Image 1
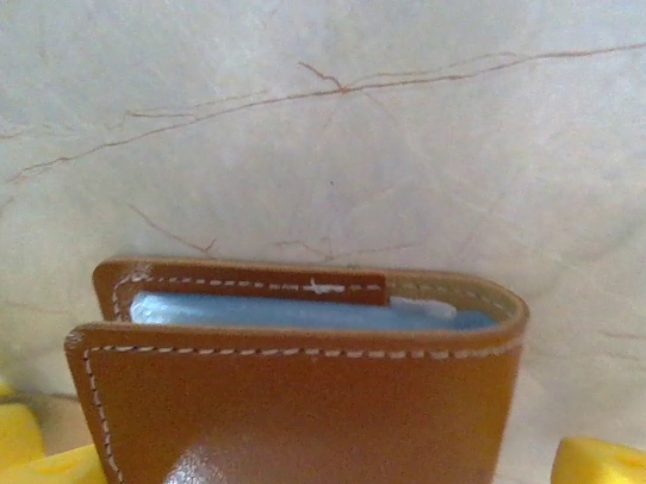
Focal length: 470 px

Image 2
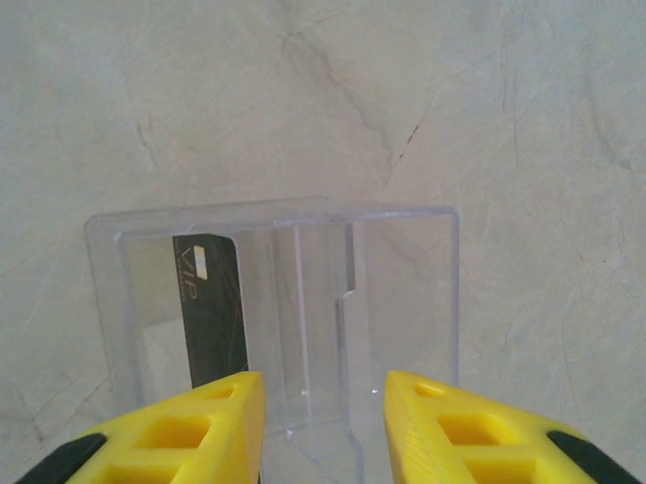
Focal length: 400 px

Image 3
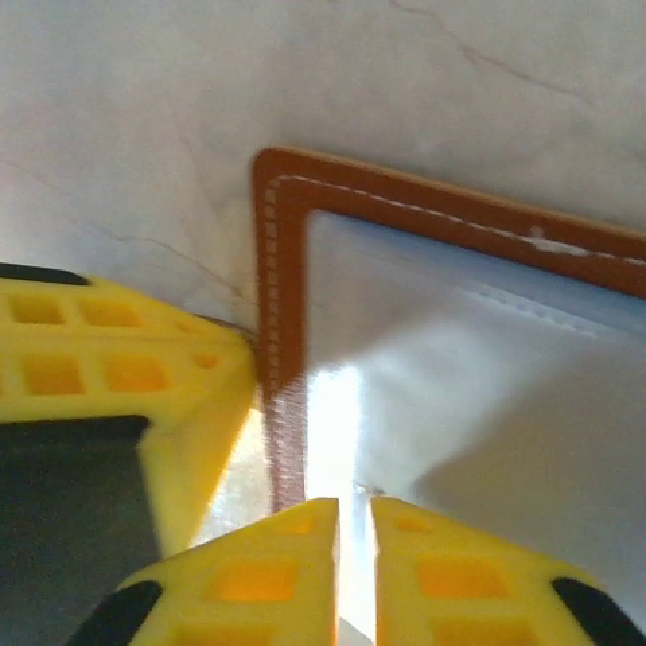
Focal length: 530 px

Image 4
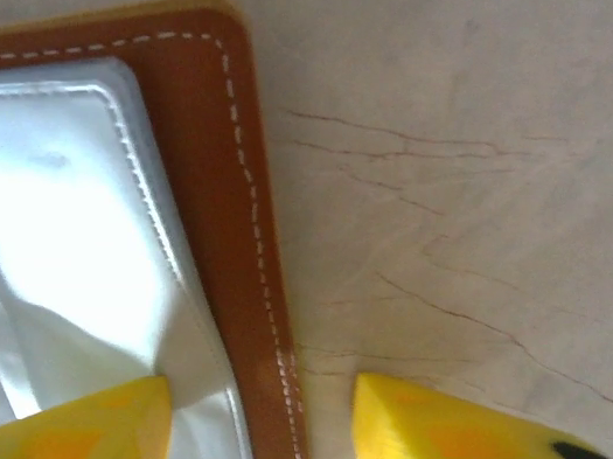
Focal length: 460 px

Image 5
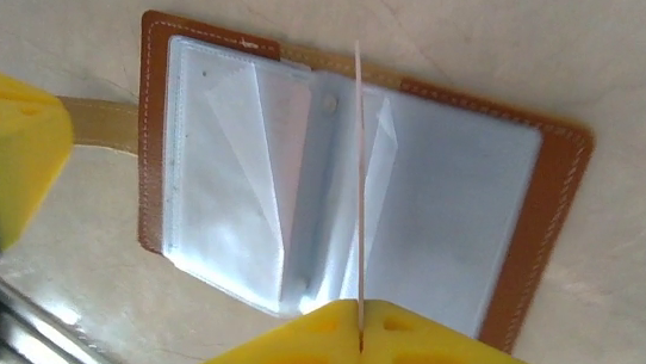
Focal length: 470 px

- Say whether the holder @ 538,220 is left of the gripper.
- no
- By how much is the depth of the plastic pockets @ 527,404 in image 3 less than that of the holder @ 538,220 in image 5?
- 7 cm
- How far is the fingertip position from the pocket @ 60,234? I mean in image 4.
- 5 cm
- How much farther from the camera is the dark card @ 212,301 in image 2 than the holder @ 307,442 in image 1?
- 7 cm
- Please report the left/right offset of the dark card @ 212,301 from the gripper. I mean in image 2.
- left 4 cm
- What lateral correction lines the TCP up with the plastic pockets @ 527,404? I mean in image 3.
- right 2 cm
